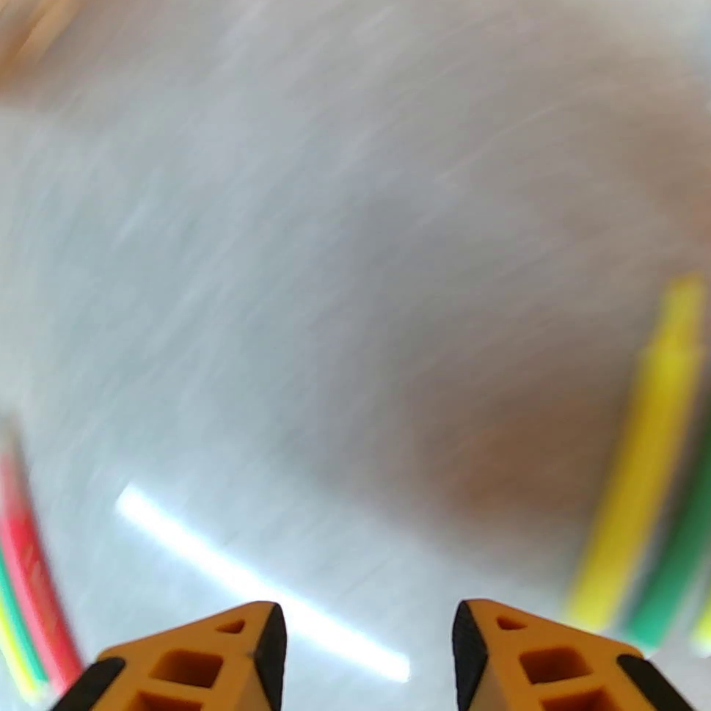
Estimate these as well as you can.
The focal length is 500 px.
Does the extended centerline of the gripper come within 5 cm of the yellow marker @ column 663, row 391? nope
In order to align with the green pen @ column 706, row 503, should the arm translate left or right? right
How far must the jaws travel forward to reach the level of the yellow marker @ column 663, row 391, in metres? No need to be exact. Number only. 0.05
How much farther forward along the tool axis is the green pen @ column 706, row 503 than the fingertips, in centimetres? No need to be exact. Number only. 3
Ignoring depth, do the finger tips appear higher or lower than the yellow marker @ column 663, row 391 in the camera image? lower
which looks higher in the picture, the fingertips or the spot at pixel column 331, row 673 the fingertips
